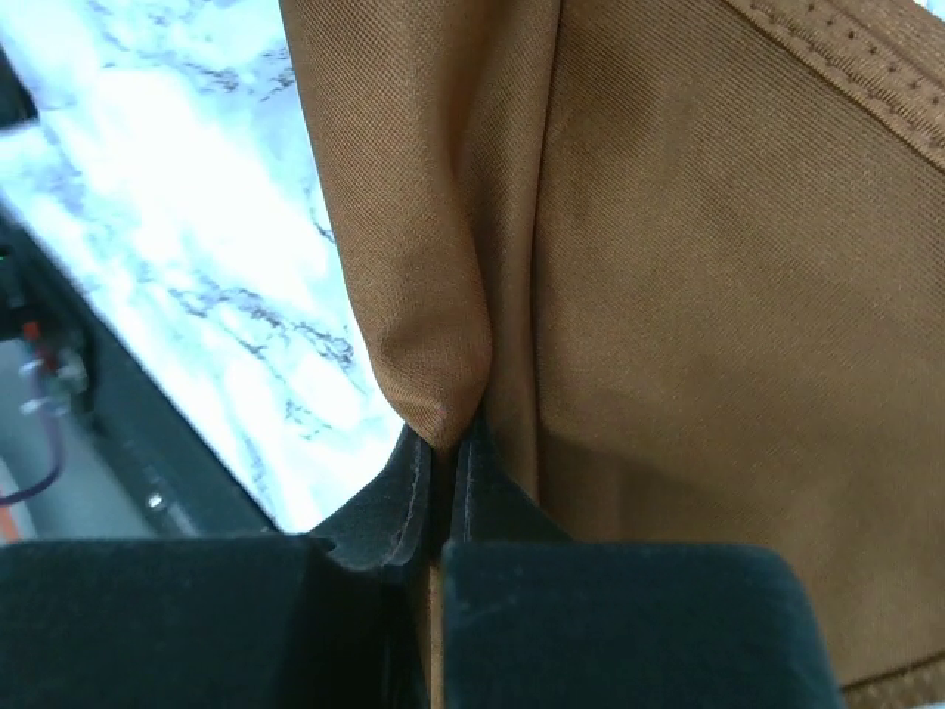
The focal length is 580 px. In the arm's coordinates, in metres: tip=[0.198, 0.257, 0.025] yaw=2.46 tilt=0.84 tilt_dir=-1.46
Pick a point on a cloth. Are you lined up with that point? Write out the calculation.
Cloth: at (638, 225)
Spot straight below the gripper: (482, 418)
Gap right in the picture ≈ 0.043 m
Gap up in the picture ≈ 0.054 m
Picture right, in the arm's axes = (cos(yaw), sin(yaw)) = (cos(2.46), sin(2.46)) = (-0.777, 0.630)
Picture up, in the arm's axes = (-sin(yaw), cos(yaw)) = (-0.630, -0.777)
Move = gap right × picture right + gap up × picture up = 0.043 × (-0.777, 0.630) + 0.054 × (-0.630, -0.777) = (-0.067, -0.015) m
Goal = tip + move = (0.198, 0.257) + (-0.067, -0.015) = (0.131, 0.242) m
Distance to move = √((-0.067)² + (-0.015)²) = 0.069 m
Lined up (within 0.02 m)? 0.069 ≥ 0.02, so no
